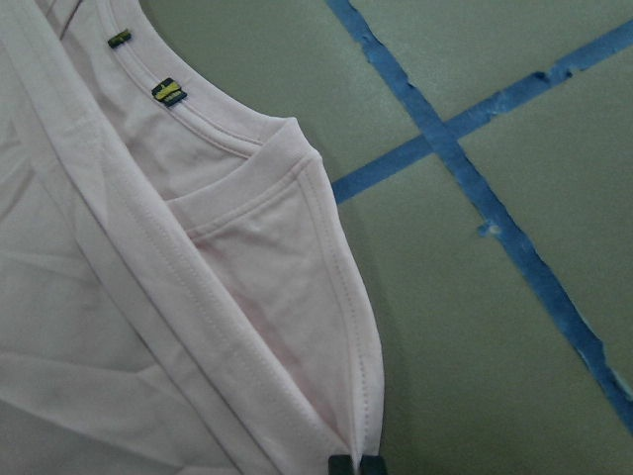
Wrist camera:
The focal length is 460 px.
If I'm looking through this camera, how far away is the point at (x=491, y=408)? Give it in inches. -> Approximately 6.1 inches.
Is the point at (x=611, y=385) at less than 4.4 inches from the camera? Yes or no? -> No.
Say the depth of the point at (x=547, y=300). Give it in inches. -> Approximately 6.4 inches.
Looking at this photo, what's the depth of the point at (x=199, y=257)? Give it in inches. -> Approximately 7.3 inches.
